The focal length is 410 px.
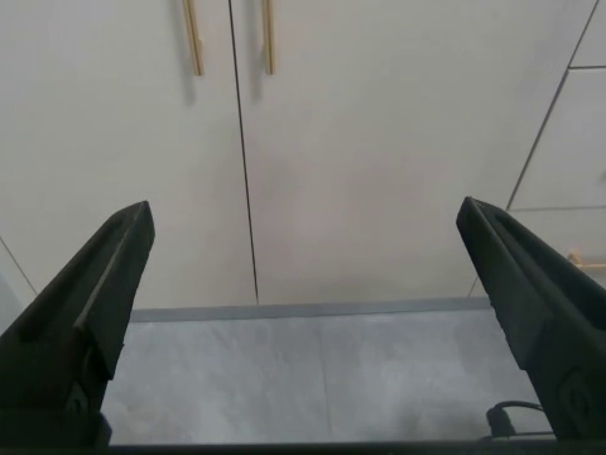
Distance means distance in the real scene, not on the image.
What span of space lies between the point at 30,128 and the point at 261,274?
0.411m

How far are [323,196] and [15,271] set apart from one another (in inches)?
21.35

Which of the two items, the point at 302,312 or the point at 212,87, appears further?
the point at 302,312

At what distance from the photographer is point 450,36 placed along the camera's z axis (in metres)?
0.483

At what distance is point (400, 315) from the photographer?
0.895 m

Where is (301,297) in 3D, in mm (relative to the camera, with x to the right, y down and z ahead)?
(-6, 132, 777)

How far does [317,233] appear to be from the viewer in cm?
67.1

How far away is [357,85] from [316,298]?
0.415 meters

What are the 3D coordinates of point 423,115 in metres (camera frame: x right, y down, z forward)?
(0.155, -0.146, 0.548)

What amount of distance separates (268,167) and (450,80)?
0.257 meters

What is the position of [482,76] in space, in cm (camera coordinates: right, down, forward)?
(21.9, -18.5, 51.9)

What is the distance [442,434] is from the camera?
729 millimetres

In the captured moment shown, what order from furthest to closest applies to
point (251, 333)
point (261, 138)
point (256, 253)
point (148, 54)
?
point (251, 333), point (256, 253), point (261, 138), point (148, 54)

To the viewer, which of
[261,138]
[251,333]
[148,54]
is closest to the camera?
[148,54]

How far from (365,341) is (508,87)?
1.738 feet

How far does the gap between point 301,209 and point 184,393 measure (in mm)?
421

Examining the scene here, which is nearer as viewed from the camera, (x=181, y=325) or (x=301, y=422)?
(x=301, y=422)

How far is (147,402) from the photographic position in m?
0.740

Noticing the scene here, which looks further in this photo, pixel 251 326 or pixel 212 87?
pixel 251 326

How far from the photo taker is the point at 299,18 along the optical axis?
45.4 centimetres

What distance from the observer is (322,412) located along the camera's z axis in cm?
74.0

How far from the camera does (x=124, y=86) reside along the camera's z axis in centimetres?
48.3

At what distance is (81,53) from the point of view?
1.488 feet
